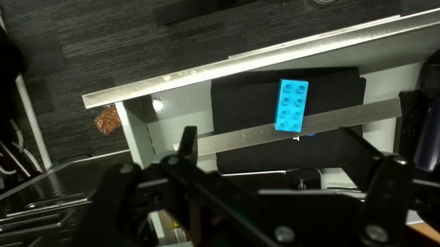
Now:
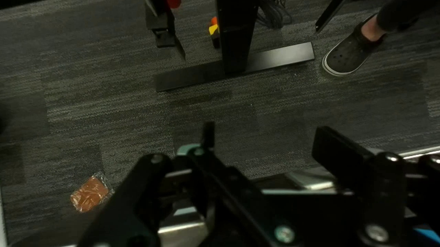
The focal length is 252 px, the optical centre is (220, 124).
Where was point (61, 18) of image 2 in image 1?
out of view
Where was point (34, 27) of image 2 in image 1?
out of view
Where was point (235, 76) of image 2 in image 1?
[228, 7]
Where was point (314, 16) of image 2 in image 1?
out of view
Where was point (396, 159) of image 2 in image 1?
on the gripper
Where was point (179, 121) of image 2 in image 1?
[180, 53]
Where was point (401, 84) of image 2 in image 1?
[382, 9]
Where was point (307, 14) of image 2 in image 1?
out of view
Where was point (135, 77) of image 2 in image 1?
[137, 13]
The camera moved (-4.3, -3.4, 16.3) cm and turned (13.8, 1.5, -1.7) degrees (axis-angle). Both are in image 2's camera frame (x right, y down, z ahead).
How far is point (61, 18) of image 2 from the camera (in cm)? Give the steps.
Match in image 1: out of view, so can't triangulate
Estimated depth ~ 105.9 cm
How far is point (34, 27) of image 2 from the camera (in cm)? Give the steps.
Match in image 1: out of view, so can't triangulate
Estimated depth ~ 106.4 cm
